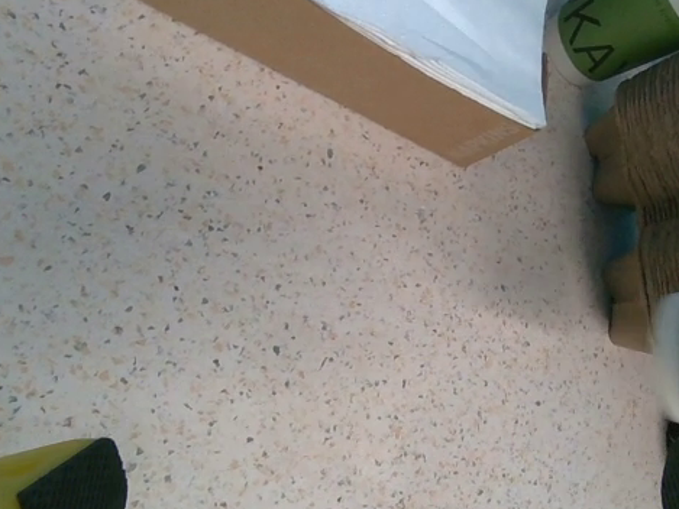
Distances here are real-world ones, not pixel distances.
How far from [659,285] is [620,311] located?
0.155 feet

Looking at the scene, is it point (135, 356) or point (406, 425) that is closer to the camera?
point (135, 356)

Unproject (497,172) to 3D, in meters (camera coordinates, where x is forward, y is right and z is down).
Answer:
(0.361, 0.103, -0.053)

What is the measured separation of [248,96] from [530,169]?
20.4cm

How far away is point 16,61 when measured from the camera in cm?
22.7

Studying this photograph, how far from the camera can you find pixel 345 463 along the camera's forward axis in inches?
10.29

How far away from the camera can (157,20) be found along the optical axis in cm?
26.0

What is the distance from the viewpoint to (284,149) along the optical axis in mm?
281

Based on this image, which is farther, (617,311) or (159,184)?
(617,311)

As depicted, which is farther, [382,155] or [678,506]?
[382,155]

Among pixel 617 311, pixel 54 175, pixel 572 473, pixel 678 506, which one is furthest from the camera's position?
pixel 617 311

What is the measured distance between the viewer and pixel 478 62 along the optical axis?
11.04 inches

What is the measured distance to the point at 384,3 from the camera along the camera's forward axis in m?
0.25

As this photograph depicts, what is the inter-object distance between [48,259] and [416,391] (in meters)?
0.18

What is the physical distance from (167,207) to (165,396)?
0.08 metres

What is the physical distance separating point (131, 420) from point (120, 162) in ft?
0.34

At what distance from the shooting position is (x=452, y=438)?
29.6 centimetres

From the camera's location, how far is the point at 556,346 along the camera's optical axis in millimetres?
355

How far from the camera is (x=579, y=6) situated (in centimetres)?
39.3

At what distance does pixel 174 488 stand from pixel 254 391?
48mm

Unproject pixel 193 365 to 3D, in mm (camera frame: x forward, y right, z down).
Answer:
(236, -60, 46)

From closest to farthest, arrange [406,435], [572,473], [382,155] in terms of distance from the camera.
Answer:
1. [406,435]
2. [382,155]
3. [572,473]

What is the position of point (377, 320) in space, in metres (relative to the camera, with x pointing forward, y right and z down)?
(0.288, 0.020, 0.034)
